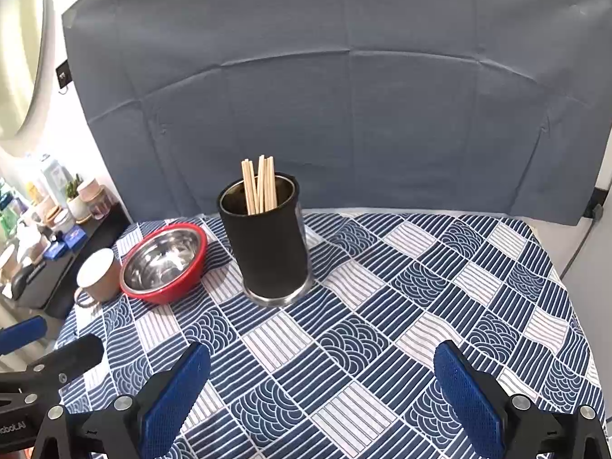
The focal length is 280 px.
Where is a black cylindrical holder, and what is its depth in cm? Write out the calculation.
Pixel: (267, 241)
Endpoints: (231, 246), (304, 235)
Apparent size = √((304 − 231)² + (246 − 235)²) = 74 px
Real size ≈ 9.8 cm
Depth = focal length × real size / apparent size = 280 × 9.8 / 74 = 37.1 cm
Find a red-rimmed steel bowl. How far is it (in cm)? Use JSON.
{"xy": [164, 266], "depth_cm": 46.8}
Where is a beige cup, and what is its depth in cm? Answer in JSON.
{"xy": [98, 276], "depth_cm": 40.0}
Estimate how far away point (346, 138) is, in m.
0.443
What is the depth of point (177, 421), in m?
0.080
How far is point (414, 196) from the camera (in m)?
0.515
